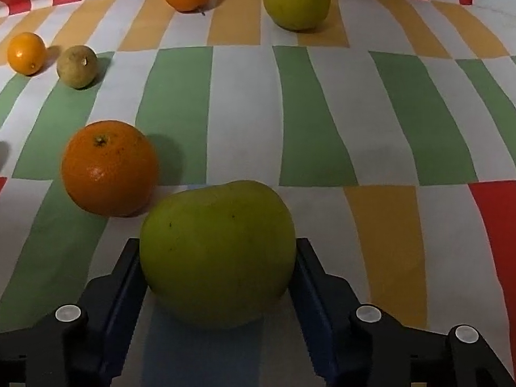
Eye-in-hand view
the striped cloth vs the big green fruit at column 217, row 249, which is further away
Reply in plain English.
That's the striped cloth.

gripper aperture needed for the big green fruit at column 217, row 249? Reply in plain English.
1.8 inches, roughly.

